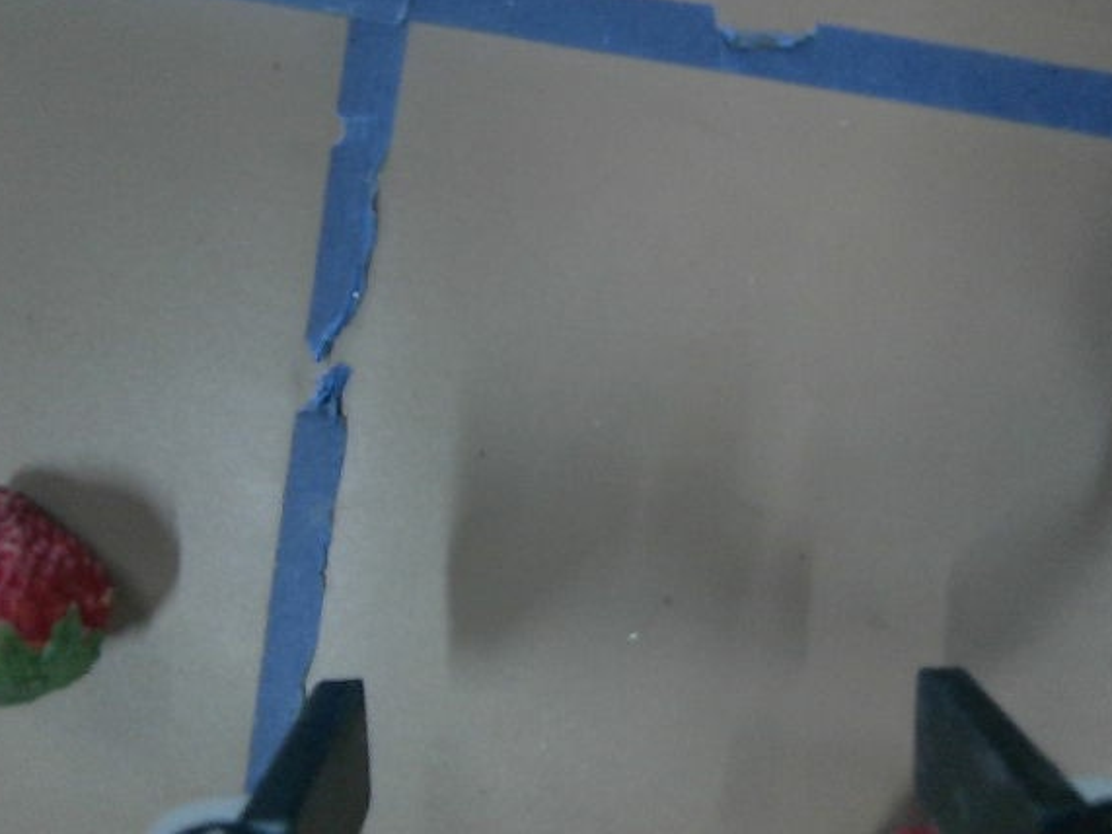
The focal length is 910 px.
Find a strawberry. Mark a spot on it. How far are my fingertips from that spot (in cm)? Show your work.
Where the fingertips would meet: pixel (636, 695), depth ≈ 16.0 cm
Strawberry: pixel (26, 591), depth ≈ 14.8 cm
Ahead = object depth − fingertip depth = 14.8 − 16.0 = -1.2 cm
Right of the fingertips ≈ -10.1 cm
Down from the fingertips ≈ -2.1 cm
Total distance = √(ahead² + right² + down²) = √((-1.2)² + (-10.1)² + (-2.1)²) = 10.4 cm
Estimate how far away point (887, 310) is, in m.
0.15
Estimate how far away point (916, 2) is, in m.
0.14
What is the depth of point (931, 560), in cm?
15.8
